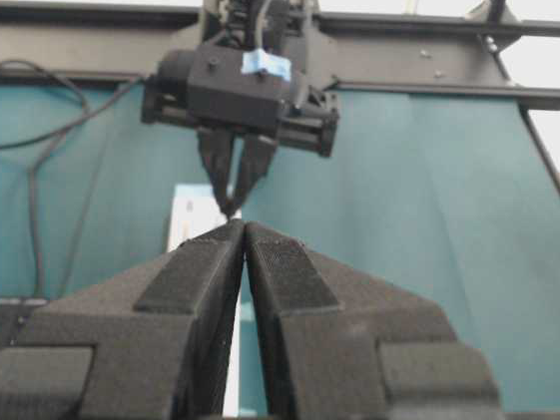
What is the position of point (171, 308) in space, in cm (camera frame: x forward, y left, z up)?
(8.8, 1.5, -1.4)

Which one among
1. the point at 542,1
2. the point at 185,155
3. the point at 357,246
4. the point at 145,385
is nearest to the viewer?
the point at 145,385

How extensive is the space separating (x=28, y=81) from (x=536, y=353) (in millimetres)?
596

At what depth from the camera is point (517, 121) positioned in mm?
734

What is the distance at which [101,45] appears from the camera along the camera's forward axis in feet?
2.58

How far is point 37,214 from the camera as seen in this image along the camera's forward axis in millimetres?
577

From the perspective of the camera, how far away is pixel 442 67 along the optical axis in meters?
0.81

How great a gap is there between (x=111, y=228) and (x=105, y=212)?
2.2cm

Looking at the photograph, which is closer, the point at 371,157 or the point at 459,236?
the point at 459,236

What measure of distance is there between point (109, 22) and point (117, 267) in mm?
425

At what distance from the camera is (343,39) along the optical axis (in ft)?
2.77

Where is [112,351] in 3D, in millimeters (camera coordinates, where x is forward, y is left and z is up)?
(76, 20, -17)

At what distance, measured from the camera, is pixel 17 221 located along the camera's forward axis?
1.872 feet

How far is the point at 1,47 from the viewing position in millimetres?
771

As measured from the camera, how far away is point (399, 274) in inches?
21.75

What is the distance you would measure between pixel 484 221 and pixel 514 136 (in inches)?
6.05

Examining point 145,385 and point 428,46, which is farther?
point 428,46

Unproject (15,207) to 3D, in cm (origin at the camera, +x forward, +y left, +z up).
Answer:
(58.3, 24.6, 0.3)

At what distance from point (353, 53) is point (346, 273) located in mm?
752

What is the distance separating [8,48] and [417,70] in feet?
1.67

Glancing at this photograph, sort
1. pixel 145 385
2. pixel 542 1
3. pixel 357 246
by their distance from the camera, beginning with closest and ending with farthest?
pixel 145 385 → pixel 357 246 → pixel 542 1

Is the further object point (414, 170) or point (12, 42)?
point (12, 42)

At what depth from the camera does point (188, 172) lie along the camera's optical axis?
0.63m
